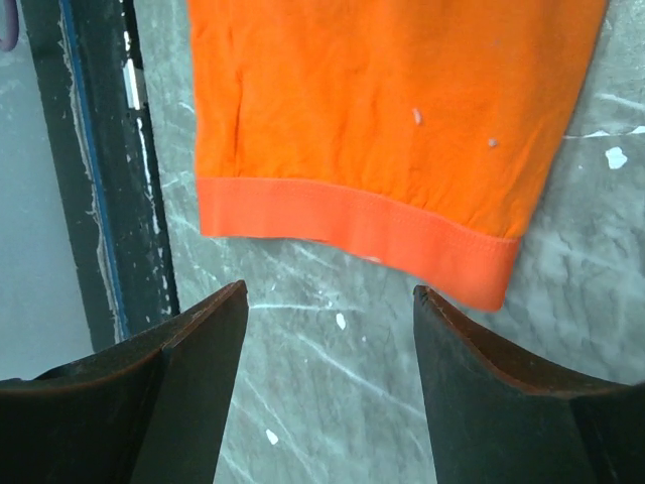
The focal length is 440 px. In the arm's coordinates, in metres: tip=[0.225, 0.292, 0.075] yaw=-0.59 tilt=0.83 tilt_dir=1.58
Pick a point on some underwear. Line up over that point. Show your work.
Underwear: pixel (384, 106)
Where the gripper would land: (390, 262)
Error right in the image ≈ -0.003 m
Error up in the image ≈ 0.065 m
Image right, in the arm's axes = (cos(yaw), sin(yaw)) = (cos(-0.59), sin(-0.59)) = (0.831, -0.556)
Image up, in the arm's axes = (-sin(yaw), cos(yaw)) = (0.556, 0.831)
Move = error right · image right + error up · image up = -0.003 · (0.831, -0.556) + 0.065 · (0.556, 0.831) = (0.034, 0.056) m
New position = tip + move = (0.225, 0.292) + (0.034, 0.056) = (0.259, 0.348) m
Distance to move = √(0.034² + 0.056²) = 0.066 m
Lined up to begin with (within 0.02 m)? 0.066 ≥ 0.02, so no
